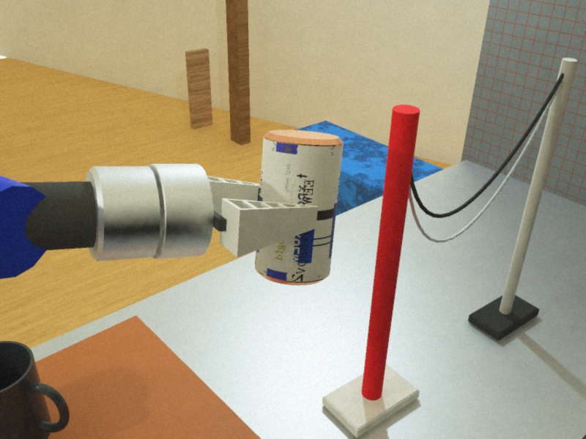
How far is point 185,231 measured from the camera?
41.8cm

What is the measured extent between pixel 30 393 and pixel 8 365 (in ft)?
0.216

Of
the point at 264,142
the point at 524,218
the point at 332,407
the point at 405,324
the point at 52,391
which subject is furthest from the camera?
the point at 405,324

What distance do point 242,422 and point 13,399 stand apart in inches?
9.62

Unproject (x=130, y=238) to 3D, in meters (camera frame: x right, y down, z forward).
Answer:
(-0.112, 0.013, 0.403)

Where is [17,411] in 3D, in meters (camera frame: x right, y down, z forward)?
(-0.280, 0.196, 0.595)

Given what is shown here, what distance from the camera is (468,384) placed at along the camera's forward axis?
73.0 centimetres

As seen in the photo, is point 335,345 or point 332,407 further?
point 335,345

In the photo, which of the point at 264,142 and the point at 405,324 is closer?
the point at 264,142

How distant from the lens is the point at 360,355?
0.771 m

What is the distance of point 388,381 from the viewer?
0.711m

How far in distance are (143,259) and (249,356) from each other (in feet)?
4.994

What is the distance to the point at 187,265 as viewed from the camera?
216.9 cm

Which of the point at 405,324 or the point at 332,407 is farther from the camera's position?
the point at 405,324

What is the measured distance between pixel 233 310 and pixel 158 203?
1.512 feet

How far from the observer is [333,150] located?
0.462 metres

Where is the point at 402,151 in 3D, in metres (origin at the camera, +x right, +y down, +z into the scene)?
(0.098, -0.061, 0.525)

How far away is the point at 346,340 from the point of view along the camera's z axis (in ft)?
2.609

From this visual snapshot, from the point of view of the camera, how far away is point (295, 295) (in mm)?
880

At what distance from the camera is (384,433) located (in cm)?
66.3

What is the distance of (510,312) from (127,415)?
1.738ft

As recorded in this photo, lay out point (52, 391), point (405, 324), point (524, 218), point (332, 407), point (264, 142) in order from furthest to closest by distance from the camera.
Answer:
1. point (405, 324)
2. point (524, 218)
3. point (332, 407)
4. point (52, 391)
5. point (264, 142)

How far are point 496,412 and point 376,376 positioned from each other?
15.6 centimetres
